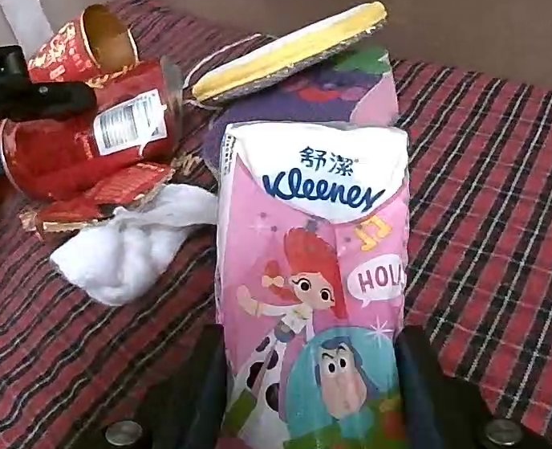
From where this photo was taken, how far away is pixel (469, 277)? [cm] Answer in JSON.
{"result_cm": 16.1}
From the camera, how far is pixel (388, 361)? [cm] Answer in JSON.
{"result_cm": 10.7}
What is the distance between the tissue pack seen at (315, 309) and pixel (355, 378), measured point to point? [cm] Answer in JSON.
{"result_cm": 1.8}
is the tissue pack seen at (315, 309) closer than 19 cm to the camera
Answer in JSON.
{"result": true}
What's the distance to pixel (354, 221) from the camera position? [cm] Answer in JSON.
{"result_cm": 11.2}
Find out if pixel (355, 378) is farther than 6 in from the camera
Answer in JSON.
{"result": false}
